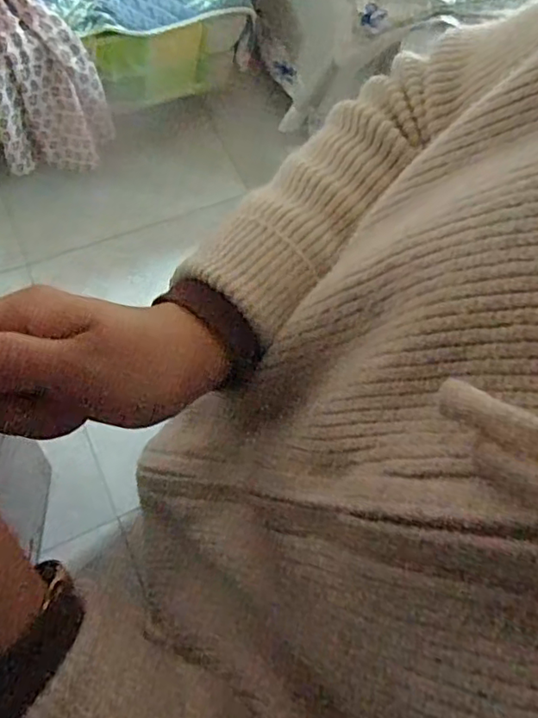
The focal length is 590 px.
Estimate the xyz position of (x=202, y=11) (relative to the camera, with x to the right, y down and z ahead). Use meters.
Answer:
(-0.138, -0.730, 1.119)

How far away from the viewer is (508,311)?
0.174 m

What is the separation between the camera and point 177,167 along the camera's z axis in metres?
1.443

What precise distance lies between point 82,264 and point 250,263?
1161 millimetres

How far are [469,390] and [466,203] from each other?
0.065 meters

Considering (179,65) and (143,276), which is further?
(143,276)

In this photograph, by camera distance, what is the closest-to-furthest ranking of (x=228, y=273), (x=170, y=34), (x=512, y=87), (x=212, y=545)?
(x=512, y=87)
(x=228, y=273)
(x=212, y=545)
(x=170, y=34)

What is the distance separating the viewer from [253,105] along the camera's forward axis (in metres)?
1.437

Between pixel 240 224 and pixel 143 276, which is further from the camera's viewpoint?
pixel 143 276

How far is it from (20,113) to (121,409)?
1.084 m

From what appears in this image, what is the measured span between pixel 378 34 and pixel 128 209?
72.0cm

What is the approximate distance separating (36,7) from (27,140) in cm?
27.5

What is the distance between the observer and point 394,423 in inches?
7.70

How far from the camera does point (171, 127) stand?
54.04 inches

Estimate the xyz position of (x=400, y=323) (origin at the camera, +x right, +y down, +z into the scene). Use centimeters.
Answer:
(4.2, -1.3, 20.0)

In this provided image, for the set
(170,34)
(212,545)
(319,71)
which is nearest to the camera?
(212,545)

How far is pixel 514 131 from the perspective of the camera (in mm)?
205

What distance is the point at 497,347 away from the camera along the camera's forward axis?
0.575 feet

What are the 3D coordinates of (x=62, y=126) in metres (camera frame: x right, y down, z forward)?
(-0.442, -0.496, 1.145)

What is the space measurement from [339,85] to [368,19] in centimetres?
14.1

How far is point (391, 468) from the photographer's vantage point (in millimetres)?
188

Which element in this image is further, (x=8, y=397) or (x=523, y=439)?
(x=8, y=397)

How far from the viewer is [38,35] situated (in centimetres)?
97.7
